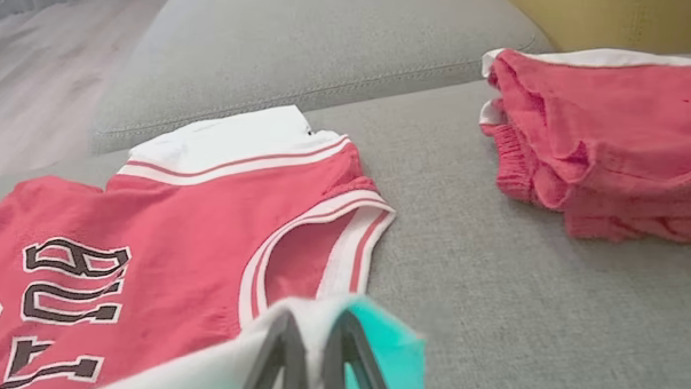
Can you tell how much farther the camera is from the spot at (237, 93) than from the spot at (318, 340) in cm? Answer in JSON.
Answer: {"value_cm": 54.2}
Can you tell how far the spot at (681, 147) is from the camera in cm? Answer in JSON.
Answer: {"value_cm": 24.4}
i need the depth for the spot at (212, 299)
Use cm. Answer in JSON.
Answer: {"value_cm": 25.7}
